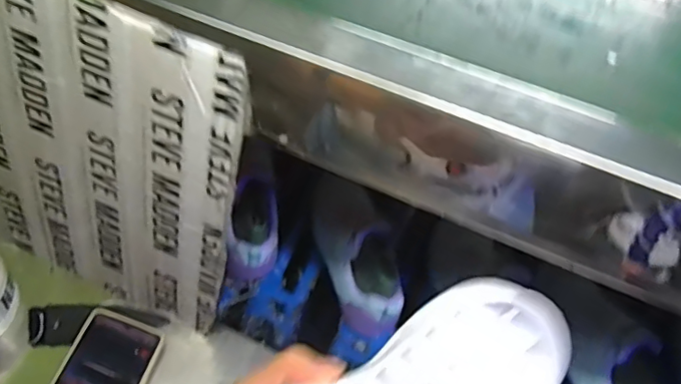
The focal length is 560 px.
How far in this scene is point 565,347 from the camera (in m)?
0.290

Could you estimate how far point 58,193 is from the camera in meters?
0.509

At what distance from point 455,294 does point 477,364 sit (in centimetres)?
3.6

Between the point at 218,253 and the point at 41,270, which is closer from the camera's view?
the point at 218,253

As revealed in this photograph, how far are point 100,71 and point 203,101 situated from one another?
0.088 m

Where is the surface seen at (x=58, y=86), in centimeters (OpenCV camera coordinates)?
(-22.2, -8.2, 41.7)

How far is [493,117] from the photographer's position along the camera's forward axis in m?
0.324

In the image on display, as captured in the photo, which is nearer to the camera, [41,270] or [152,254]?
[152,254]

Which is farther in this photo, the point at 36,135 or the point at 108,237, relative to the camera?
the point at 108,237

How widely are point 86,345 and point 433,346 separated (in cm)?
37.9

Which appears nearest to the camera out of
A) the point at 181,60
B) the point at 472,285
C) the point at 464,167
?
the point at 472,285

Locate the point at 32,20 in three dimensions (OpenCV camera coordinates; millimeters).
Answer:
(-228, -126, 389)

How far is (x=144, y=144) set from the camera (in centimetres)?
41.9

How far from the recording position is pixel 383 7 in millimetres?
390

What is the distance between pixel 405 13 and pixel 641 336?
422 mm

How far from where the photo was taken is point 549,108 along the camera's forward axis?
0.335m

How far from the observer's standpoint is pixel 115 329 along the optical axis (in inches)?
21.25

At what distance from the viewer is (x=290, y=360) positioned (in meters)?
0.303

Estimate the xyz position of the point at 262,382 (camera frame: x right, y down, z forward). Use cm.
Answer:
(-4.3, 10.2, 30.1)

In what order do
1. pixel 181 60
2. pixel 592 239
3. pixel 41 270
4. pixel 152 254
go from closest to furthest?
pixel 181 60 → pixel 152 254 → pixel 41 270 → pixel 592 239

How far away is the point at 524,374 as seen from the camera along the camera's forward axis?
0.294 m

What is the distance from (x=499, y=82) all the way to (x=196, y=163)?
21.7 cm

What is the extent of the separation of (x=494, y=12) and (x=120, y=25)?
25.7cm
